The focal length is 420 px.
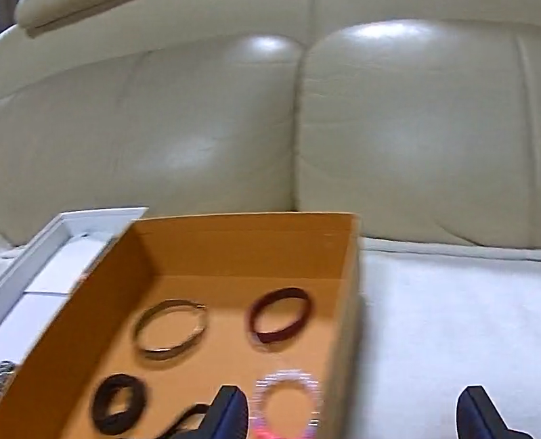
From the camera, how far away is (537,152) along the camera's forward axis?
0.332 m

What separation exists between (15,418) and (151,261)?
19.0 centimetres

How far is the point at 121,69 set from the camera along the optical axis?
1.814ft

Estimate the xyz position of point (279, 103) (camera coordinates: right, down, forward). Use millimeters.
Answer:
(7, -134, 470)

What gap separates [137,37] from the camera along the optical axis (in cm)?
60.3

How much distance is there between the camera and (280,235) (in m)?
0.318

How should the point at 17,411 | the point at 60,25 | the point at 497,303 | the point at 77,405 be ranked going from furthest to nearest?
the point at 60,25 → the point at 497,303 → the point at 77,405 → the point at 17,411

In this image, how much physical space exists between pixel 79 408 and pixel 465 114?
41.8cm

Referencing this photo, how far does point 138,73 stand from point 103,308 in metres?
0.356

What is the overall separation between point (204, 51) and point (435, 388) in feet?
1.608

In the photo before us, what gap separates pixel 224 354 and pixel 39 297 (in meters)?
0.241

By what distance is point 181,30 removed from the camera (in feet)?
1.909

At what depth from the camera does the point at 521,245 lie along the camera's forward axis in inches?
13.47

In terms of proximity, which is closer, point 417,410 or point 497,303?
point 417,410

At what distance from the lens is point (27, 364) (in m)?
0.227

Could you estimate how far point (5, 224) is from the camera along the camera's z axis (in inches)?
21.11

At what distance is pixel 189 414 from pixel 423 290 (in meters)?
0.206

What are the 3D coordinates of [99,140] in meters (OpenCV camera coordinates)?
(-0.223, -0.107, 0.500)

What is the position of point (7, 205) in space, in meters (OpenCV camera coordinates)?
(-0.398, -0.037, 0.537)

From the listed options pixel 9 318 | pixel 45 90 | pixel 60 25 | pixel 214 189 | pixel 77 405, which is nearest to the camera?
pixel 77 405

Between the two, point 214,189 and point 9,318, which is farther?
point 214,189

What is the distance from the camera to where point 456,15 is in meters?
0.462

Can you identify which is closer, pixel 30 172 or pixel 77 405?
pixel 77 405
